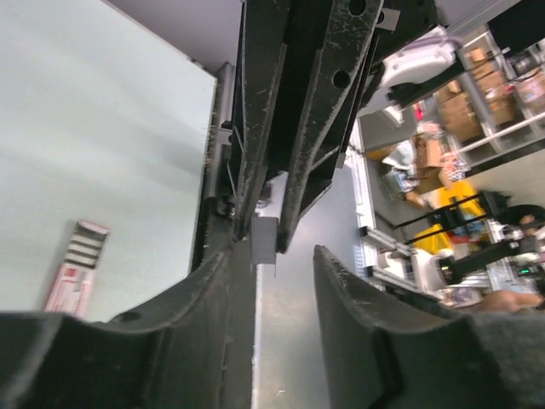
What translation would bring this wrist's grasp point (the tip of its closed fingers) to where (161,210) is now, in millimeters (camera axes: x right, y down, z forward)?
(-94, -14, 130)

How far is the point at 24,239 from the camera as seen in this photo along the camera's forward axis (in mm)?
206

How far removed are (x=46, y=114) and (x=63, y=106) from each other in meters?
0.014

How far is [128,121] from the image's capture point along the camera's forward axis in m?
0.270

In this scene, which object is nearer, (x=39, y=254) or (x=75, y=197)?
(x=39, y=254)

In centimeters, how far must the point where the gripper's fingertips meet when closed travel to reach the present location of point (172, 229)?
15.8

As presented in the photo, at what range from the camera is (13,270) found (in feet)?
0.634

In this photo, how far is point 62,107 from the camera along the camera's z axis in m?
0.239

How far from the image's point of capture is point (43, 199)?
0.223 metres

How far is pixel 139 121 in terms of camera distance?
27.5 cm

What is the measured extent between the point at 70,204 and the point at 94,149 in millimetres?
46

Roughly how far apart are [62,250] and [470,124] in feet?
3.542

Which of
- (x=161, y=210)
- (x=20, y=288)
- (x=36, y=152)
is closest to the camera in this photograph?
(x=20, y=288)

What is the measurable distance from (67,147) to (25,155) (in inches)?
1.14

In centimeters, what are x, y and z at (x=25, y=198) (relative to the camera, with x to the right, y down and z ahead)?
(-16.2, -0.6, 21.3)

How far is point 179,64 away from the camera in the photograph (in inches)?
11.45

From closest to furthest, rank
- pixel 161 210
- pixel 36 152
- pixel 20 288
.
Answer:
pixel 20 288, pixel 36 152, pixel 161 210

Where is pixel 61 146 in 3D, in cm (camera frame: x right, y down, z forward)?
(-15.4, -4.3, 23.7)

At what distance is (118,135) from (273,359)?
0.751ft

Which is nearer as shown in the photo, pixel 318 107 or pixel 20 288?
pixel 318 107

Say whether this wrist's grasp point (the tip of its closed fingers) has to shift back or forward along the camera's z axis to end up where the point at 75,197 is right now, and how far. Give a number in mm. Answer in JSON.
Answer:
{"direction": "forward", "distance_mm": 91}

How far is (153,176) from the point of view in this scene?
11.02 inches

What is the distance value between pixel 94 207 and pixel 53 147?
0.050 metres

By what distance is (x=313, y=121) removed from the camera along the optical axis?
126 millimetres

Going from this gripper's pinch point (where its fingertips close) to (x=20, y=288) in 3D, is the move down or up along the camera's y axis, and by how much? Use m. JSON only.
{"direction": "down", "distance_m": 0.030}

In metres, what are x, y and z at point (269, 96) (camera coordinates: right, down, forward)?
(-0.002, -0.046, 0.138)

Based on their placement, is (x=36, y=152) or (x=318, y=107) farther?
(x=36, y=152)
